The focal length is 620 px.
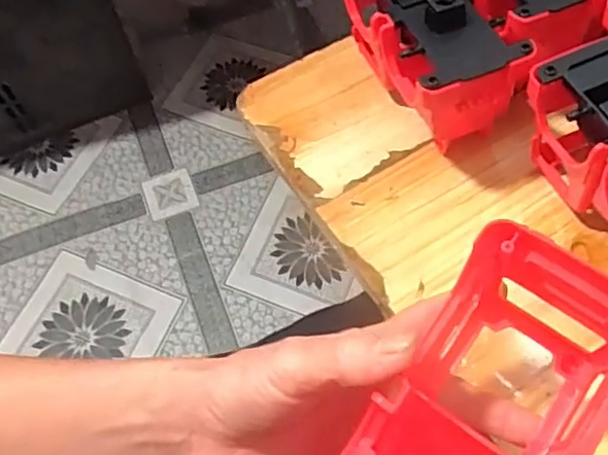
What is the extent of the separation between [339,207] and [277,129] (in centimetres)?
8.7

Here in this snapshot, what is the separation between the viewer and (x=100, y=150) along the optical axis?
3.908 feet

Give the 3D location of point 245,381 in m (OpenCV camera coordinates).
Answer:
(-0.022, 0.062, 0.264)

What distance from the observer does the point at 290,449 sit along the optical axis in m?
0.280

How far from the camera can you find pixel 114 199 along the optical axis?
113.6 cm

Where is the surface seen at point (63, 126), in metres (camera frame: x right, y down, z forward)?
(-0.423, -0.185, 1.206)

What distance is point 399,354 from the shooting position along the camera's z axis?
8.68 inches

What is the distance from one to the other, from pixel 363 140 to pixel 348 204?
58mm

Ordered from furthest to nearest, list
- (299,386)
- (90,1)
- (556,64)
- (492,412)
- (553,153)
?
(90,1), (553,153), (556,64), (492,412), (299,386)

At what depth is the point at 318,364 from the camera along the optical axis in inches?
9.49

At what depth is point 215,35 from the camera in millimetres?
1300

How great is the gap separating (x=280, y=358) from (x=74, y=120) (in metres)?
1.060

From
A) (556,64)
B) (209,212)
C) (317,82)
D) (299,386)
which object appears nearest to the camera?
(299,386)

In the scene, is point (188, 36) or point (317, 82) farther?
point (188, 36)

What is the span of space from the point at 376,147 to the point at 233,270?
62.7 cm

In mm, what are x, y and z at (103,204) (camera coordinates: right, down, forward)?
(-331, -42, 1131)

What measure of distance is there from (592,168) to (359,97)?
199 millimetres

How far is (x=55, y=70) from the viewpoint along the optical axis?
1098mm

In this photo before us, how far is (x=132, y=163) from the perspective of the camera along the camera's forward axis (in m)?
1.167

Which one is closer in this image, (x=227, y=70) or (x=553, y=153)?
(x=553, y=153)

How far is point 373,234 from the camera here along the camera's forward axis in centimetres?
42.0

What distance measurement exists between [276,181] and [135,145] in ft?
0.902

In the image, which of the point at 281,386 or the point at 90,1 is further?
the point at 90,1
